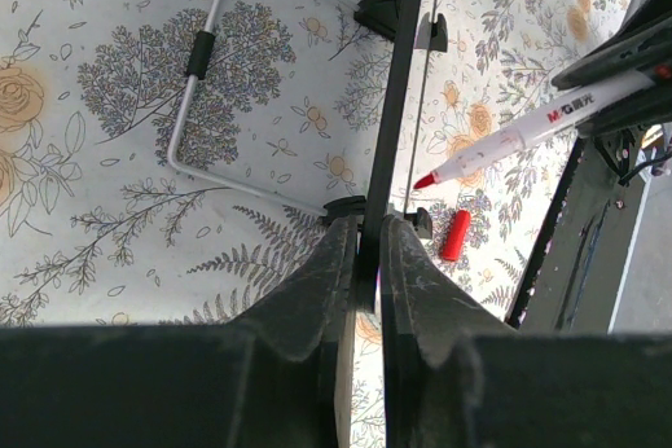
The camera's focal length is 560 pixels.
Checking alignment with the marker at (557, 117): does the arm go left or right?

right

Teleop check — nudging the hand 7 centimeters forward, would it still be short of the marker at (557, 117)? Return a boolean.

false

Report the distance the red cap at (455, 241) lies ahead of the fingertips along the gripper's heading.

14.0 centimeters

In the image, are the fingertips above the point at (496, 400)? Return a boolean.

true

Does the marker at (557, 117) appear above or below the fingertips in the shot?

above

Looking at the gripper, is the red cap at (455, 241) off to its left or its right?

right

